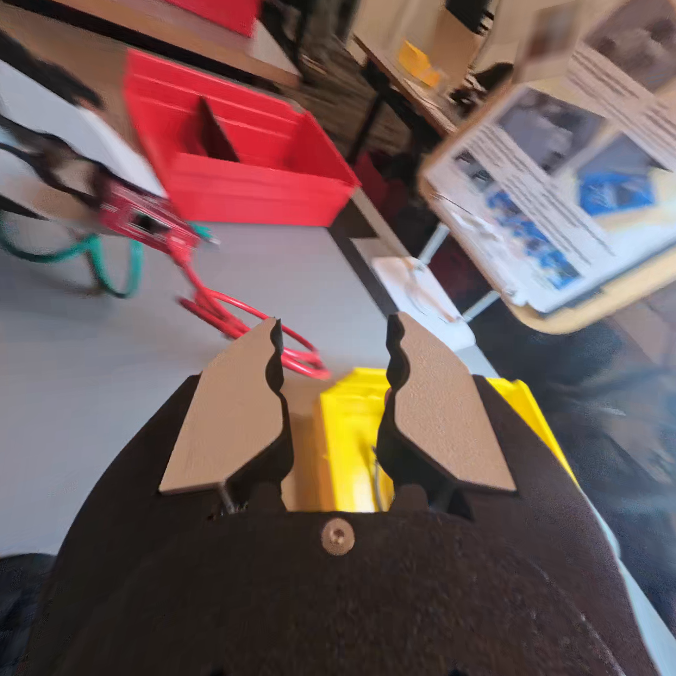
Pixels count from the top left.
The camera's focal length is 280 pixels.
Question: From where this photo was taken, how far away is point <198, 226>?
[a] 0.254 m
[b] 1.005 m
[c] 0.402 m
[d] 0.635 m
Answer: [c] 0.402 m

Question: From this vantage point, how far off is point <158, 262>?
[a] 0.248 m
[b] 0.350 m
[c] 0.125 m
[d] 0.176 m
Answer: [b] 0.350 m

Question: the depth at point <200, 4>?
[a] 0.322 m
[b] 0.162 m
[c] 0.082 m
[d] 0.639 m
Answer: [d] 0.639 m

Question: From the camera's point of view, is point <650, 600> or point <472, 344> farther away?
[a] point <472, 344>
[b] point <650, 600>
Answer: [b] point <650, 600>

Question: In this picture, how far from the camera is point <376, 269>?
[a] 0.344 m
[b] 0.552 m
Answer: [b] 0.552 m

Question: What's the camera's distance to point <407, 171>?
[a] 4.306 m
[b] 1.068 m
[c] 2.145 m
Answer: [c] 2.145 m

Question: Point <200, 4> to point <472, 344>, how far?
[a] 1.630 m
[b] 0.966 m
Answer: [b] 0.966 m

